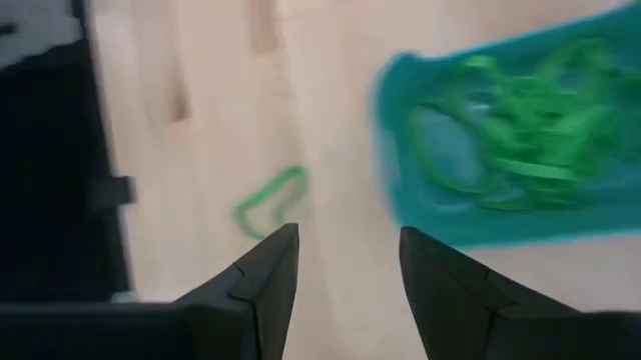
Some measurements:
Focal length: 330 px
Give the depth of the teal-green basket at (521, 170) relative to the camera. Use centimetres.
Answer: ~17.9 centimetres
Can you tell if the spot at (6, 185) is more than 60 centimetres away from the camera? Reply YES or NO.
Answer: NO
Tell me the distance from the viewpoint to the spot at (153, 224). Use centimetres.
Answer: ~28.7 centimetres
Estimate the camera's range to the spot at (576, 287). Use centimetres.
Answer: ~19.4 centimetres
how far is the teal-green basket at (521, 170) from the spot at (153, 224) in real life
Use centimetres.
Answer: ~28.5 centimetres
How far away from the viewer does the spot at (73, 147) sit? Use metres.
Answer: ~0.312 metres
